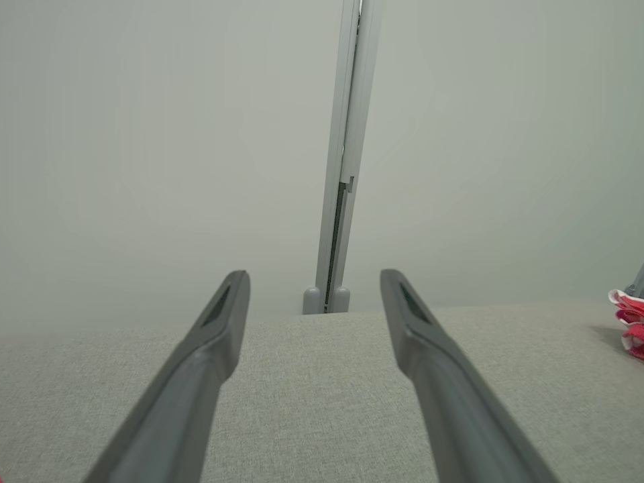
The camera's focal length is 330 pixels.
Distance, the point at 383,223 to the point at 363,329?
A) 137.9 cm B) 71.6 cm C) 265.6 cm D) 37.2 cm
D
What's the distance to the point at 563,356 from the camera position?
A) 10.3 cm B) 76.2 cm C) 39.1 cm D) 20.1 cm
C
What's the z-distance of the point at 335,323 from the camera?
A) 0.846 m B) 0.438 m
B
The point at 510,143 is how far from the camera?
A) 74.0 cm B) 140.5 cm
A
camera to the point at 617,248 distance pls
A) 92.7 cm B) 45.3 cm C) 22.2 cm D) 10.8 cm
A
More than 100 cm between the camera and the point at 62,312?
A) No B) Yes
A
